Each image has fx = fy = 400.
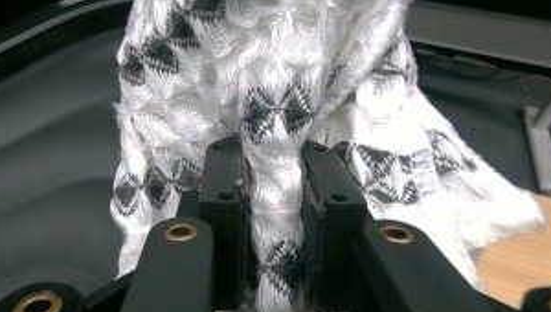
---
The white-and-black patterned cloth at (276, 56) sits 0.090 metres from the camera.
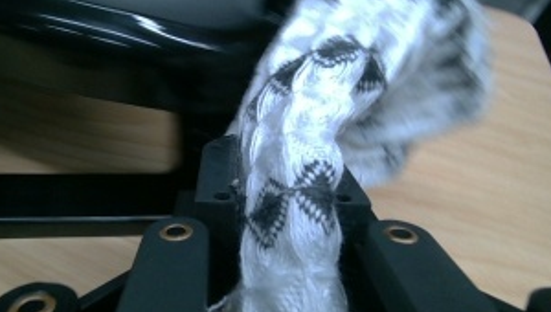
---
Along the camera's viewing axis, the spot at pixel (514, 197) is 0.255 metres out.
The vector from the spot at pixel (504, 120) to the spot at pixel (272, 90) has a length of 0.281 metres.
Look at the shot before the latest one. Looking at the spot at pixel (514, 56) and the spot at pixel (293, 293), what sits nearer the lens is the spot at pixel (293, 293).
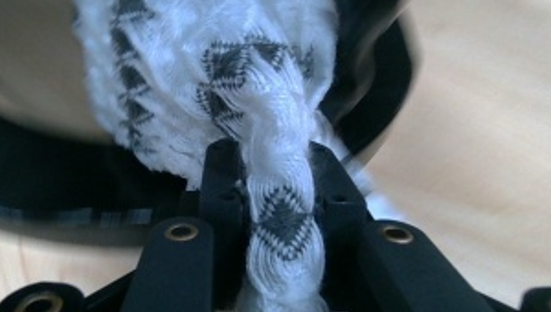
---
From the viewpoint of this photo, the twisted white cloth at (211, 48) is 0.092 metres away.
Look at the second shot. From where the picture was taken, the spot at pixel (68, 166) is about 0.199 metres away.
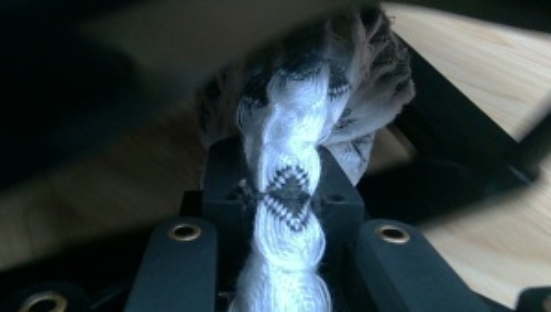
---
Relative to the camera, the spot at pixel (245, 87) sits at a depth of 0.087 metres.
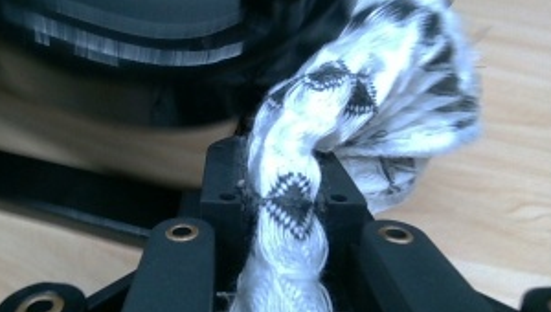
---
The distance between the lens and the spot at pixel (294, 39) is 0.090 metres.
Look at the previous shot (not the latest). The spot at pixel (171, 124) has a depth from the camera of 0.174 metres.
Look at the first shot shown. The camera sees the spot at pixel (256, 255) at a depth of 0.086 metres.
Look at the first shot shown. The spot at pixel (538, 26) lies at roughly 1.417 metres from the camera.
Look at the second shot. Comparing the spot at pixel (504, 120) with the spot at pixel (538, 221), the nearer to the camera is the spot at pixel (538, 221).
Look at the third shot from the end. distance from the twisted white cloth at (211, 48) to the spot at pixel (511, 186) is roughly 0.146 metres
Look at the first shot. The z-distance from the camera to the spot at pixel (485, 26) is 1.478 metres.
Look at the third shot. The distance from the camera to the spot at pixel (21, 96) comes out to 0.162 metres.
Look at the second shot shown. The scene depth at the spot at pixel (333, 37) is 0.089 metres.
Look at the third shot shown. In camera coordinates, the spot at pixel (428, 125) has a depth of 0.192 metres.
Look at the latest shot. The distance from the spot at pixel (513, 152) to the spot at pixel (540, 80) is 0.087 metres.
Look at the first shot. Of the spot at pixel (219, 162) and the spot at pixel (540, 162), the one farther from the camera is the spot at pixel (540, 162).
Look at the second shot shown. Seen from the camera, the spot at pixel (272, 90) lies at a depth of 0.085 metres.
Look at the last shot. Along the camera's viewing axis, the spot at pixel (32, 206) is 0.175 metres out.
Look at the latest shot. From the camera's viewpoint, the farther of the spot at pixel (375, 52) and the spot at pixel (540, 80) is the spot at pixel (540, 80).
